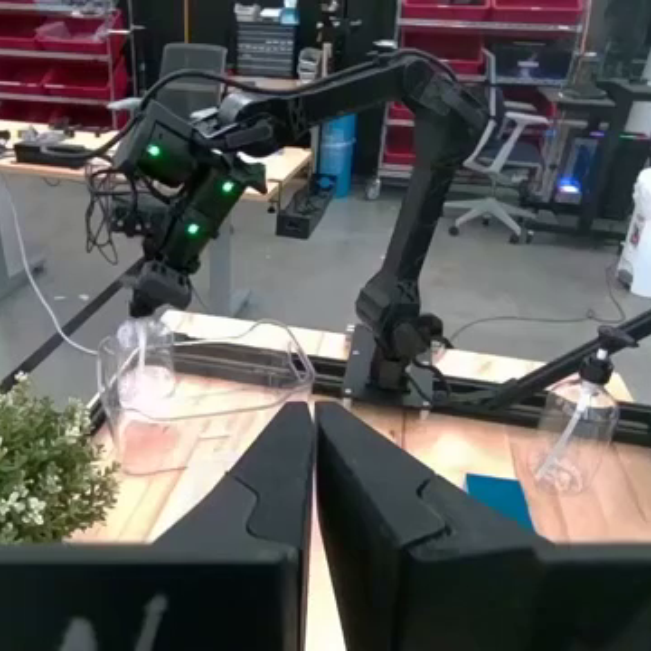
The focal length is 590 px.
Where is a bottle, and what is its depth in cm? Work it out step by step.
Position in the image: (579, 409)
Edge pixels: (557, 492), (607, 326)
Size in the image = sqrt((607 - 557)^2 + (492 - 326)^2) = 173 px
True size: about 20.8 cm
Distance from the camera = focal length * true size / size in the image = 590 * 20.8 / 173 = 70.9 cm
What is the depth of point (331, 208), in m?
4.248
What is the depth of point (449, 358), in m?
0.933
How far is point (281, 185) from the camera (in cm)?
209.1
